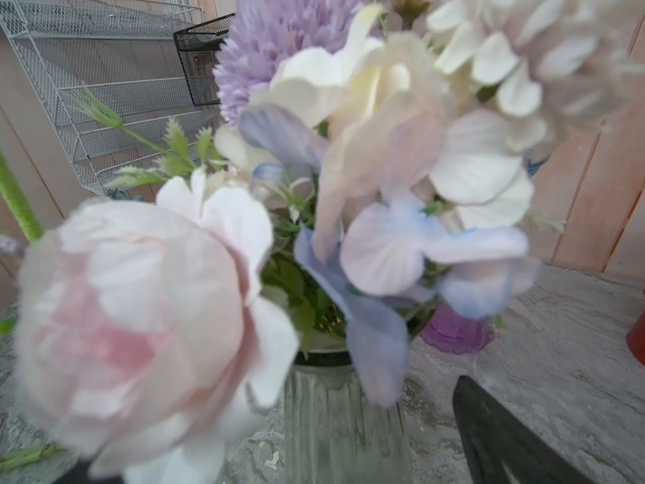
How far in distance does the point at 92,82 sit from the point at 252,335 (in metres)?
0.751

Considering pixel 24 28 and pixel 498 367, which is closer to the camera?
pixel 498 367

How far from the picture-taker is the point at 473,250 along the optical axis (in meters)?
0.055

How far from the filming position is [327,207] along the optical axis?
0.064m

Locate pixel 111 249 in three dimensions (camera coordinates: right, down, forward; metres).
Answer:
(-0.038, 0.001, 0.049)

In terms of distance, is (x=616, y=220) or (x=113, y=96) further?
(x=113, y=96)

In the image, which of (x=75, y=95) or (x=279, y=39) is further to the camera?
(x=75, y=95)

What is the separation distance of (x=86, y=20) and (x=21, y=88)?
0.558 ft

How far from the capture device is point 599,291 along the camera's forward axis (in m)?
0.391

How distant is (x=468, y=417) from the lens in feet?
0.273

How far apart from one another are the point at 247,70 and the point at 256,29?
0.036 ft

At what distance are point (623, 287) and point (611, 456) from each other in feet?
0.867

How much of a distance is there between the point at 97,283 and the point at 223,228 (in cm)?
2.6

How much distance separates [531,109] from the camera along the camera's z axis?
0.171ft

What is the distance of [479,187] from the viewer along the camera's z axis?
0.062m

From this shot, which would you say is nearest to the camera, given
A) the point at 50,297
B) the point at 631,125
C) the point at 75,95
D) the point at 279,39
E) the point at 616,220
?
the point at 50,297

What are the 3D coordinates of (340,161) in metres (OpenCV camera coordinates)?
(0.004, -0.017, 0.060)

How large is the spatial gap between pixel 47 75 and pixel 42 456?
579 mm

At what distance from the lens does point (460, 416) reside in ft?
0.287

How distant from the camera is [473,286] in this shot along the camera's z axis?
5.7 centimetres

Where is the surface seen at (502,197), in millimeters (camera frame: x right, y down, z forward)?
(41, -10, 62)

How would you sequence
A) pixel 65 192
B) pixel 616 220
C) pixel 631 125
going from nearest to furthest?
1. pixel 631 125
2. pixel 616 220
3. pixel 65 192

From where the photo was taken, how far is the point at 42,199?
0.547 meters
